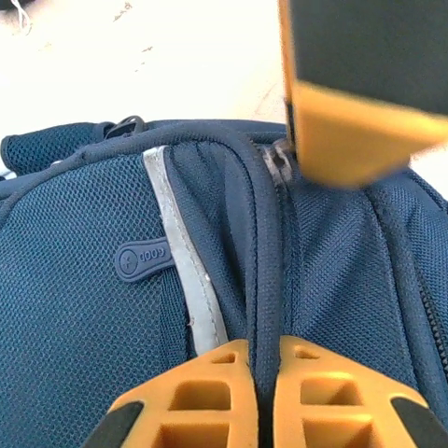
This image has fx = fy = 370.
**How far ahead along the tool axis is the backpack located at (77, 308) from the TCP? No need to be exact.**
26 millimetres

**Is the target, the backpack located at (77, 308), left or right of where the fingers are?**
left

